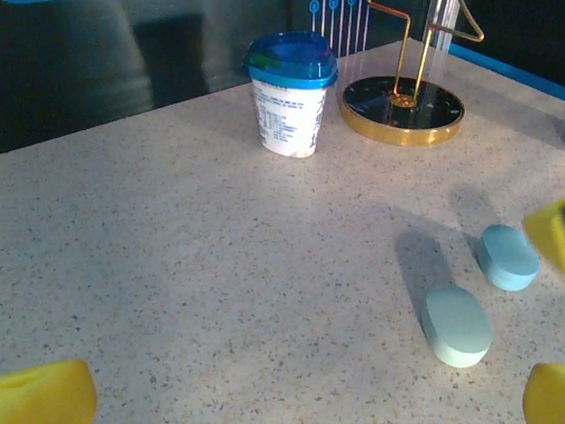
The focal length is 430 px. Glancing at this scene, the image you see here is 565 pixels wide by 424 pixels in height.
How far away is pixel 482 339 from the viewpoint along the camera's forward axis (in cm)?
28.2

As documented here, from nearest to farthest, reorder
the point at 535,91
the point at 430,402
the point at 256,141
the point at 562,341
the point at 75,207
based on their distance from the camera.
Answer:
the point at 430,402
the point at 562,341
the point at 75,207
the point at 256,141
the point at 535,91

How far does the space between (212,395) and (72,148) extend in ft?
1.139

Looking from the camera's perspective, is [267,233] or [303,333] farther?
[267,233]

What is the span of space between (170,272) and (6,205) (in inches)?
7.56

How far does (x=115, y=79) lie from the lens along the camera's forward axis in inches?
20.72

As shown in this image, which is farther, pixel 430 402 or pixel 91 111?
pixel 91 111

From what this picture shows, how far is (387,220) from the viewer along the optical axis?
40.8 cm

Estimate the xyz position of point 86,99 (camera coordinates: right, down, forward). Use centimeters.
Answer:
(-22.9, -13.1, 51.8)

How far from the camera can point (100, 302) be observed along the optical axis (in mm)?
335

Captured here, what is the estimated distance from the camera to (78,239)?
1.271 ft

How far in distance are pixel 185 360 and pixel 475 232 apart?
279mm

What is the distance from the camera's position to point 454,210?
41.9cm

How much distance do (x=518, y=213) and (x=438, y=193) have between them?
3.12 inches

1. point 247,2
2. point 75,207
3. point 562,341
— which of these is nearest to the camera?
point 562,341

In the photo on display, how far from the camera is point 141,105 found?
56.3cm

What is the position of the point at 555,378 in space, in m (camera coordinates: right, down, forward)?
(0.052, 0.032, 0.078)

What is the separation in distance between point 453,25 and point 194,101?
49.6cm

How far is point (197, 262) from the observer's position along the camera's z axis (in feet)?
1.207

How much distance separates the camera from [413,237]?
391 mm

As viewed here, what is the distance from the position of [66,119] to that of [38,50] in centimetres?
8.1

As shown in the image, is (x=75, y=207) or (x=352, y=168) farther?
(x=352, y=168)

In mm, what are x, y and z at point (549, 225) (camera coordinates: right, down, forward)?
(110, 5, 171)
